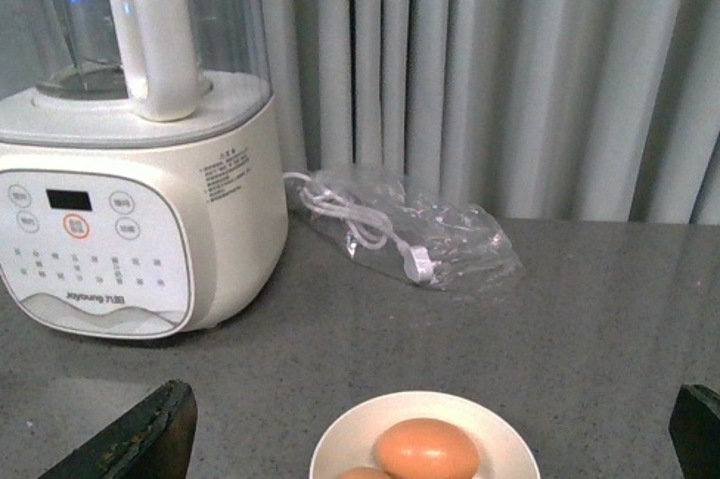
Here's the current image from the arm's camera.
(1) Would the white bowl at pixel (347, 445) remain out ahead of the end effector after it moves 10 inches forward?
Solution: No
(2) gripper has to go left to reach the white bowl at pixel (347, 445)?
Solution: Yes
